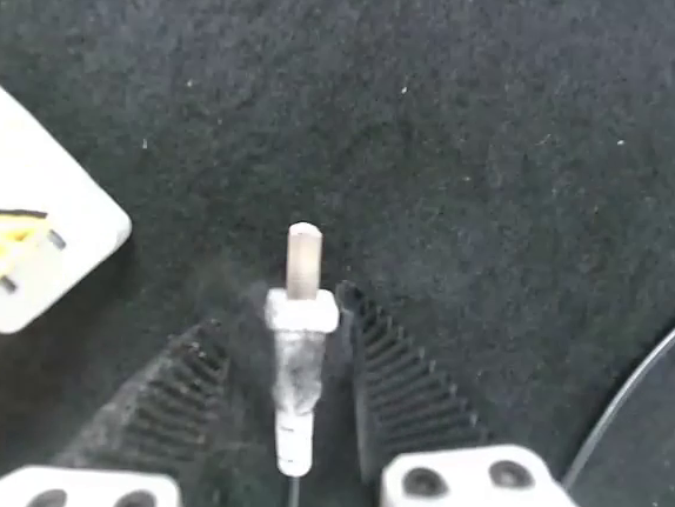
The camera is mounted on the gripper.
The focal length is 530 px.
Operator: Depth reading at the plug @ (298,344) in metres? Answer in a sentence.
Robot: The estimated depth of the plug @ (298,344) from the camera is 0.109 m.
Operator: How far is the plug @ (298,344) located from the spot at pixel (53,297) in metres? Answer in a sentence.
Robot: The plug @ (298,344) and the spot at pixel (53,297) sit about 0.048 m from each other.
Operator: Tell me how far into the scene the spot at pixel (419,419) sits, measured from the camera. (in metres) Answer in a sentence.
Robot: The spot at pixel (419,419) has a depth from the camera of 0.085 m.
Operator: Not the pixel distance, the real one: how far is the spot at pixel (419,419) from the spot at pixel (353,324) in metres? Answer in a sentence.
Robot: Measured point to point, the spot at pixel (419,419) and the spot at pixel (353,324) are 0.027 m apart.
